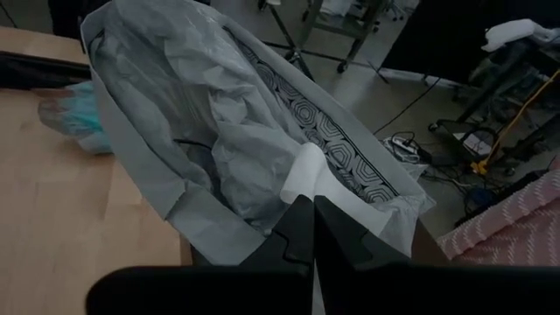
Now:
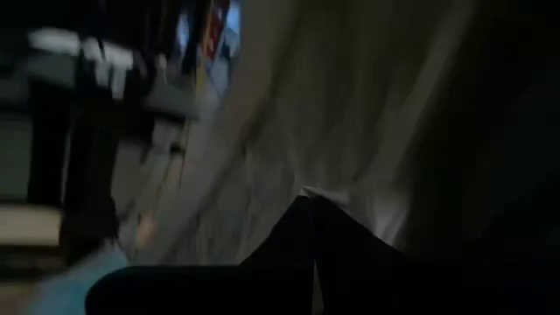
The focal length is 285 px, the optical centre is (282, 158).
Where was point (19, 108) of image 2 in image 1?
out of view
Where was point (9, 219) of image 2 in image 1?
[34, 39]
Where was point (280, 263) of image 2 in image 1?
on the gripper
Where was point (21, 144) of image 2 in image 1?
out of view
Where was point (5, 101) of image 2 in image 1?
out of view
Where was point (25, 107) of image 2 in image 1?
out of view
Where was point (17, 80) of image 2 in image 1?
out of view
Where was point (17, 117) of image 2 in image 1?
out of view
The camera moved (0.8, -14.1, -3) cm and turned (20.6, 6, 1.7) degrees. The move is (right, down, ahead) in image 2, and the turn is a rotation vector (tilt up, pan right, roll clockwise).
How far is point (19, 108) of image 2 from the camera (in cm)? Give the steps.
Match in image 1: out of view, so can't triangulate
Depth by eye ≈ 70.1 cm
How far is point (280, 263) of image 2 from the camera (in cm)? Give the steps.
Match in image 1: it moves with the camera, so can't triangulate
Depth by eye ≈ 5.9 cm
